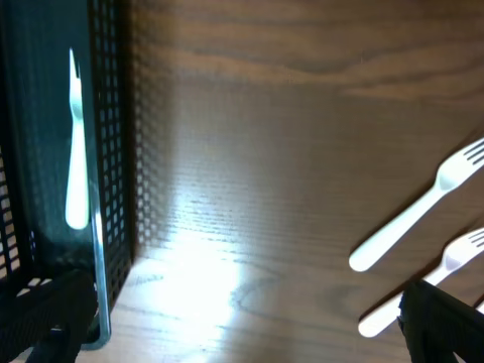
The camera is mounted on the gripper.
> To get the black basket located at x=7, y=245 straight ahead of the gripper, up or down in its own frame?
down
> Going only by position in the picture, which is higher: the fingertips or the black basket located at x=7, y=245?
the black basket located at x=7, y=245
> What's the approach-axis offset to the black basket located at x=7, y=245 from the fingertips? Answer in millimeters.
169 millimeters
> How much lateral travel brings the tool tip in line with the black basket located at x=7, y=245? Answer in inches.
8.5 inches to the left
